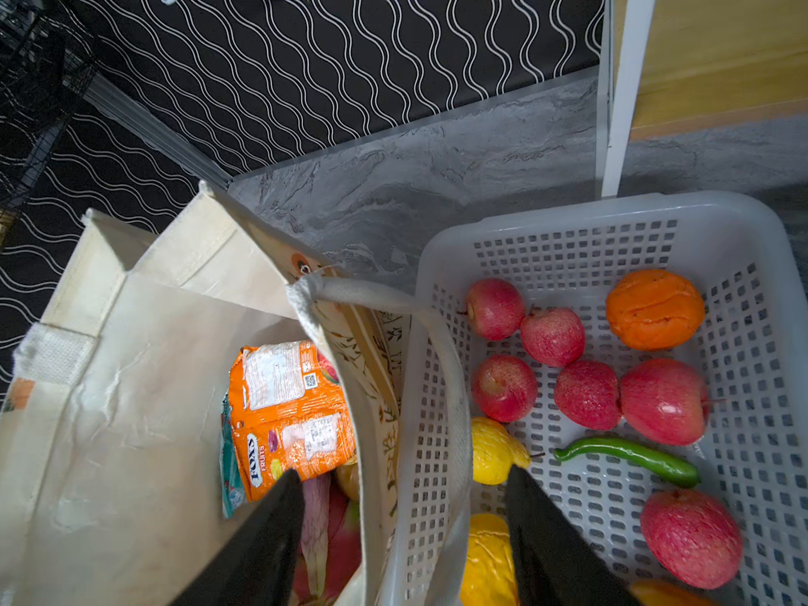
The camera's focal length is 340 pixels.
If the arm must stay on the far side of the orange packet at pixel (291, 421) from the pink-red fruit at pixel (503, 382), which side of the orange packet at pixel (291, 421) should it be on, right or left?
Options: right | left
Answer: left
If the orange packet at pixel (291, 421) and the pink-red fruit at pixel (503, 382) swapped places, would the orange packet at pixel (291, 421) end up farther right in the picture?
Options: no | yes
Answer: yes
